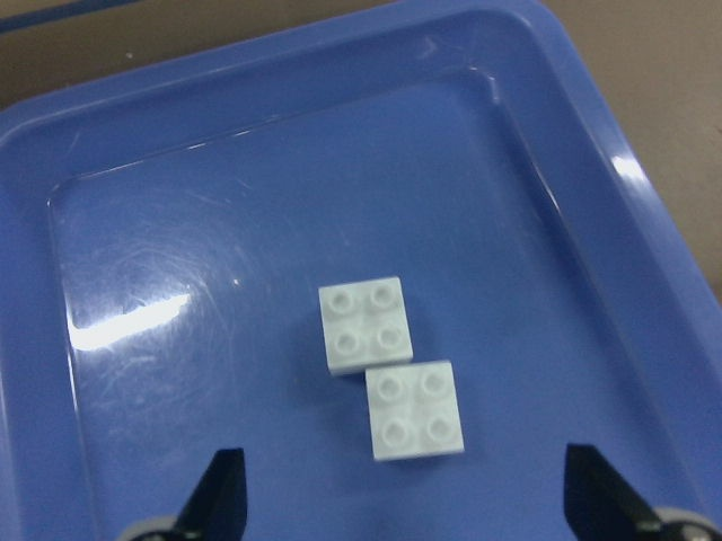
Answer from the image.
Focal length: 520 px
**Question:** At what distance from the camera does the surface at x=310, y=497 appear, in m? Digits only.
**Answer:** 0.197

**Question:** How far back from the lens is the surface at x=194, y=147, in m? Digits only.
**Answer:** 0.250

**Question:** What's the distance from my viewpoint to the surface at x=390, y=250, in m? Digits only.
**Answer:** 0.231

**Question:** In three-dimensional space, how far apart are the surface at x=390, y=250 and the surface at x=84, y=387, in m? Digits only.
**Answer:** 0.139

